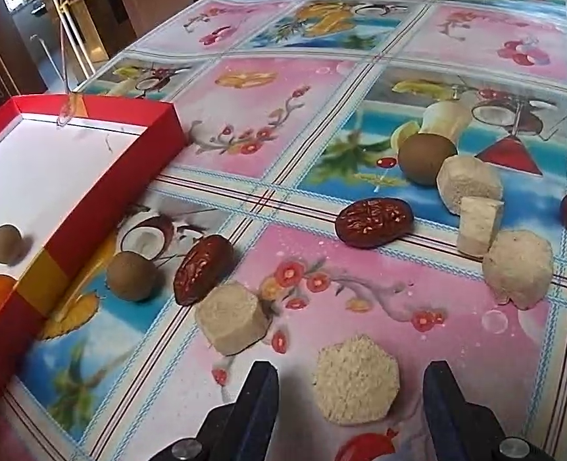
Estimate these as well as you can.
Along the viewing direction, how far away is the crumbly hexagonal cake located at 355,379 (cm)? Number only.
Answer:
11.0
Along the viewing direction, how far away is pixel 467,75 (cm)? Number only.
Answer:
22.9
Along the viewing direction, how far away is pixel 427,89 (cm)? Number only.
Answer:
22.6
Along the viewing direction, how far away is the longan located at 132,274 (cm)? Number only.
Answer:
16.1
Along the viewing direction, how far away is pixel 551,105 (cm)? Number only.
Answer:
19.4
